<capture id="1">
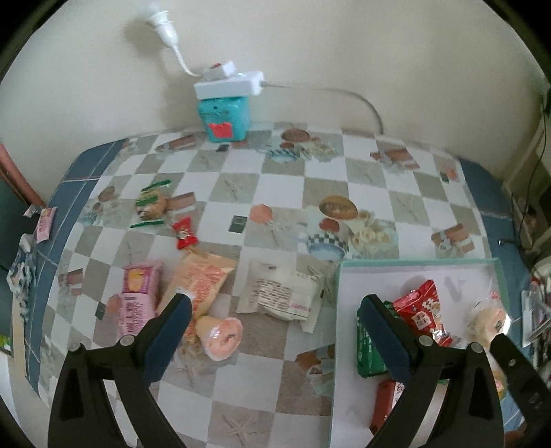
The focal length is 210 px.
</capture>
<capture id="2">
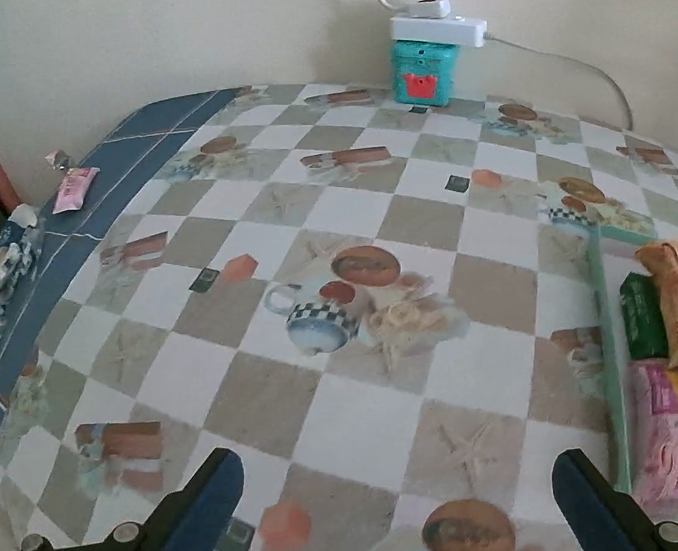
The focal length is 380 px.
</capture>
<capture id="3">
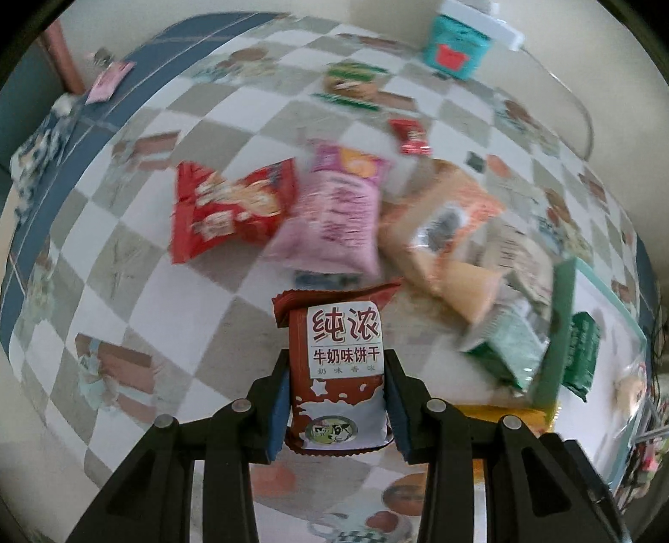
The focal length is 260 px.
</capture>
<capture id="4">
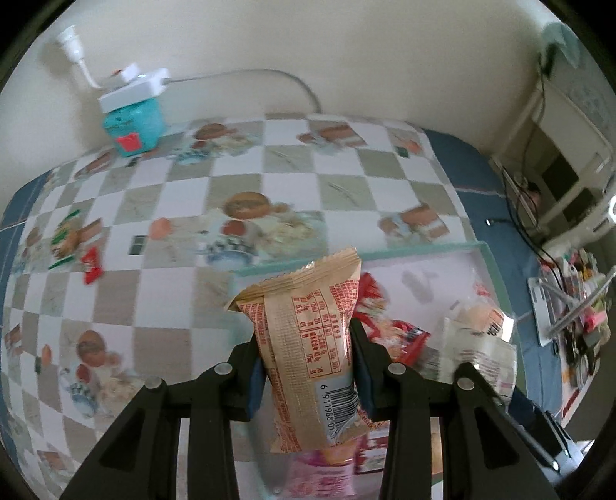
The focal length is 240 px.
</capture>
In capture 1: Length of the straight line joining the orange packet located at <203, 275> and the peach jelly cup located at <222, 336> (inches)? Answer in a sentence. The straight-line distance between the orange packet located at <203, 275> and the peach jelly cup located at <222, 336> is 2.4 in.
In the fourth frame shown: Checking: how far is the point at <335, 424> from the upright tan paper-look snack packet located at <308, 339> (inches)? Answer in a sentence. Measured in 3D, the distance from the point at <335, 424> to the upright tan paper-look snack packet located at <308, 339> is 1.7 in.
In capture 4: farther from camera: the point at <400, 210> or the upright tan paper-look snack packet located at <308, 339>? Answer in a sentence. Of the pair the point at <400, 210> and the upright tan paper-look snack packet located at <308, 339>, the one farther out is the point at <400, 210>.
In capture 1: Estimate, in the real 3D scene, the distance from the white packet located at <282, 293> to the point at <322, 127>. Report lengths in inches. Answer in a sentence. In the real scene, the white packet located at <282, 293> and the point at <322, 127> are separated by 12.8 in, point to point.
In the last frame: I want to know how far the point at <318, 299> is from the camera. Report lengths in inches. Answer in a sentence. The point at <318, 299> appears at a camera distance of 3.8 in.
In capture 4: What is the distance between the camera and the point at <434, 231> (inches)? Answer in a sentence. Relative to the camera, the point at <434, 231> sits at a depth of 10.4 in.
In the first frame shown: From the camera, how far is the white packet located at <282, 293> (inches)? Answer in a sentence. The white packet located at <282, 293> sits 8.2 in from the camera.
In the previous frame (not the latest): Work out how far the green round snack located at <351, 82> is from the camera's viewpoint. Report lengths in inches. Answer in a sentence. The distance from the camera to the green round snack located at <351, 82> is 8.0 in.
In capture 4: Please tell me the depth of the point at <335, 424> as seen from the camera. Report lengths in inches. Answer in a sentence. Looking through the camera, the point at <335, 424> is about 3.4 in away.
